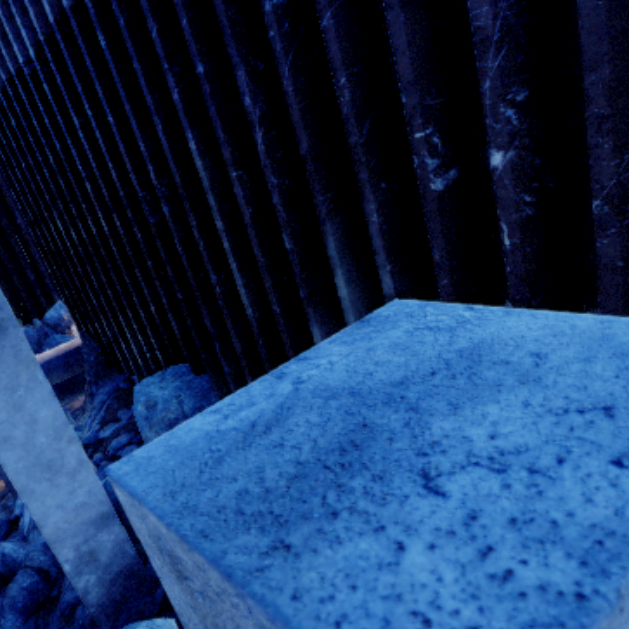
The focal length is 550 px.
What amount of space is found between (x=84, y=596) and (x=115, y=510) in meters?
0.89

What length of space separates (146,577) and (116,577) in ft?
0.91

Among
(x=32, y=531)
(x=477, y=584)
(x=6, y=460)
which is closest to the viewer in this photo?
(x=477, y=584)

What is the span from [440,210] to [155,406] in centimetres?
499

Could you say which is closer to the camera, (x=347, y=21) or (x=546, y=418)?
(x=546, y=418)

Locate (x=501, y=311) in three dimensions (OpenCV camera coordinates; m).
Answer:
(0.30, 0.00, 0.88)

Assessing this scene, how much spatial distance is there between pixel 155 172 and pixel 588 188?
4.40 metres

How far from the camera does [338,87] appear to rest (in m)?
3.47

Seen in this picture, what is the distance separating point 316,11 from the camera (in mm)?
3565

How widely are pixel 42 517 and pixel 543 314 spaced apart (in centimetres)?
520

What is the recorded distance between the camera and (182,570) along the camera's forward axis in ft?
2.10

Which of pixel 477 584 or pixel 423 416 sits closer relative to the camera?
pixel 477 584

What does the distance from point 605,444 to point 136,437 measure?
770cm

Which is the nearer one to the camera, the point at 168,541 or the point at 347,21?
the point at 168,541

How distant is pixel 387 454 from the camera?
60cm

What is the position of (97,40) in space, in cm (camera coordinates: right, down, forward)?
(-213, -267, 578)

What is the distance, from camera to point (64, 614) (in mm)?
5745

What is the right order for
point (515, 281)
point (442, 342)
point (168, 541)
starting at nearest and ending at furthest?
1. point (168, 541)
2. point (442, 342)
3. point (515, 281)

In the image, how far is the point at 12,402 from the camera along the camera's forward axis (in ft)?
15.3

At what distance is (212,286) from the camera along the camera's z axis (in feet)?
20.2

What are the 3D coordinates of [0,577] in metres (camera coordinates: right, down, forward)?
(-4.05, 3.44, 7.02)

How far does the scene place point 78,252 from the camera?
9155 millimetres

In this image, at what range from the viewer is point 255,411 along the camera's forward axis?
2.58ft
